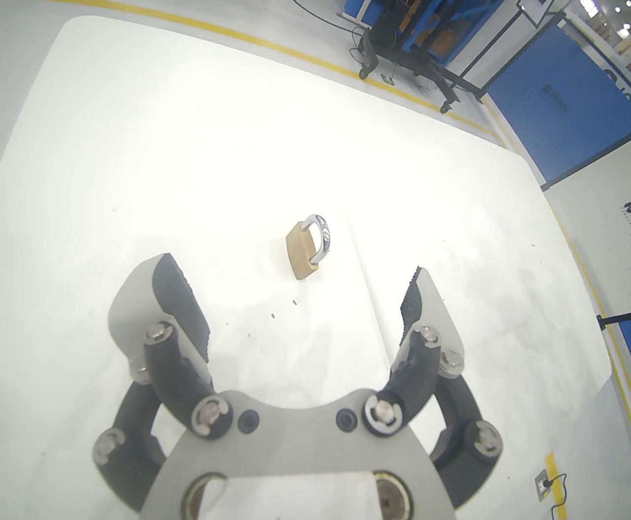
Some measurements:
I'd like the distance from the camera to the lock at <300, 248>. Answer: 7.8 inches
Which is closer to where the photo was taken from, point <52, 237> or point <381, 66>? Answer: point <52, 237>
Of point <357, 210> and point <193, 486>, which has the smaller depth? Answer: point <193, 486>
Along the viewing direction, how far away is point <173, 143>? Answer: 8.3 inches
Measure how far point <478, 422> and the lock at <300, 248> are from each other. Answer: 6.1 inches
From where this photo was taken, how far away is point <478, 422>? Answer: 2.7 inches
Give me the range from the camera to point <103, 377>. Answer: 5.4 inches
I'd like to know the distance between point <357, 210> and point <52, 237>. Answer: 10.6 inches
